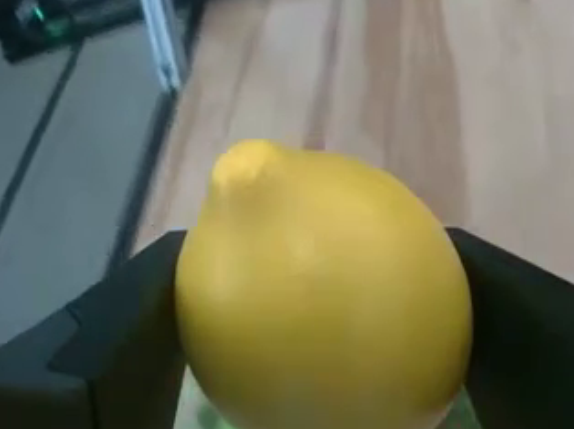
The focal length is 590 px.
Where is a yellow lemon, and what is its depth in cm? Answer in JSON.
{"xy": [322, 302], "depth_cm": 7.5}
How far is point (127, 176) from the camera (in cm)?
47.9
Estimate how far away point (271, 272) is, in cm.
7.7
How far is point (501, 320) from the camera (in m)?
0.08
